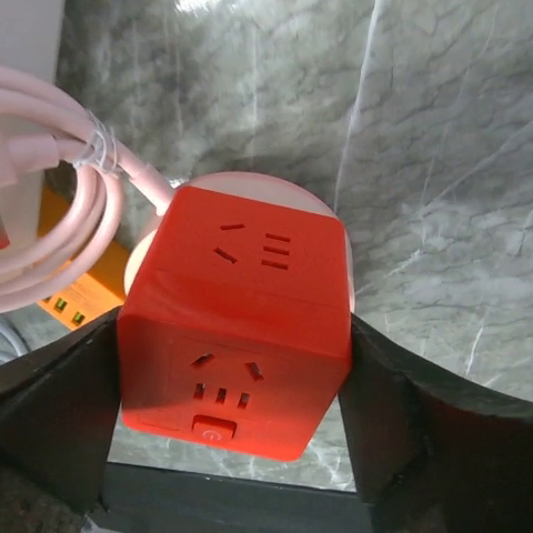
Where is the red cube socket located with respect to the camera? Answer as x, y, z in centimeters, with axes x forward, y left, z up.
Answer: (10.7, 0.2, -1.9)
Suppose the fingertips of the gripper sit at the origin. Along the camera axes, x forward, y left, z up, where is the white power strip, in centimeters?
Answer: (-1.1, 6.9, 9.2)
